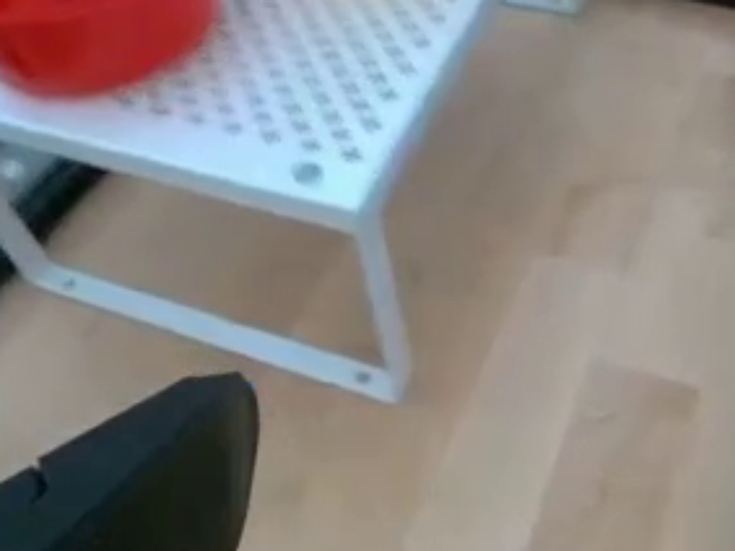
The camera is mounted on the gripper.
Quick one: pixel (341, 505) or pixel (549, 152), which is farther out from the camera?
pixel (549, 152)
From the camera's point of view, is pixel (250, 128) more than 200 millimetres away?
yes
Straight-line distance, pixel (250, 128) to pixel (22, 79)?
~88 millimetres
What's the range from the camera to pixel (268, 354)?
~406 millimetres
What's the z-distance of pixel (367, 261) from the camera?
~303 millimetres
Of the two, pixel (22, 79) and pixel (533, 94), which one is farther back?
pixel (533, 94)
